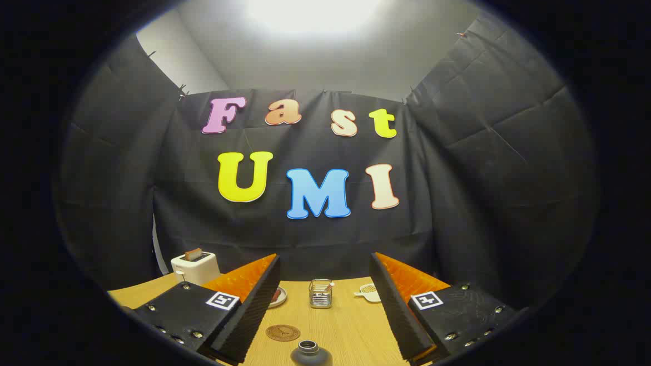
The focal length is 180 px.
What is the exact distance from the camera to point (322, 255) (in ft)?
2.603

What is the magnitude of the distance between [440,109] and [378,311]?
1.043 m

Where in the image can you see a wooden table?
(352, 327)

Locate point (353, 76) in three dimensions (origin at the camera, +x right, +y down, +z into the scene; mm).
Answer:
(382, -1698, 2096)

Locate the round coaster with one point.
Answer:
(283,332)

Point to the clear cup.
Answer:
(321,293)

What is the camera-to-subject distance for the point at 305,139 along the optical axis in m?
0.940

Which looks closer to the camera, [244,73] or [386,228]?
[386,228]

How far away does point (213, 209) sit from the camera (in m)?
0.818

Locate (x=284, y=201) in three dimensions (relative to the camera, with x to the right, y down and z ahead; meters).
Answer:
(-0.197, 0.100, 0.853)

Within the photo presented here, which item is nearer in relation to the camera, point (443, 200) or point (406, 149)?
point (443, 200)

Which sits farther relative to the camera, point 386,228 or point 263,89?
point 263,89

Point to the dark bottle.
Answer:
(311, 359)

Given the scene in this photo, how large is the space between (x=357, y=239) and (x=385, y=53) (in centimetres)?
240.7

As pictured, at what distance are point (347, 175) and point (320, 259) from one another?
483 mm

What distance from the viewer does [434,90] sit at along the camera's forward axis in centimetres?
76.0

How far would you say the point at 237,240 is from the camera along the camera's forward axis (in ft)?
2.600

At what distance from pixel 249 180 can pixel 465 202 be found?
101.3 centimetres

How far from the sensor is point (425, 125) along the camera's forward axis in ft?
2.850

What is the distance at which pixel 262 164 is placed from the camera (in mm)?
892

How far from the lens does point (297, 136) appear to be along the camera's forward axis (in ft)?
3.099
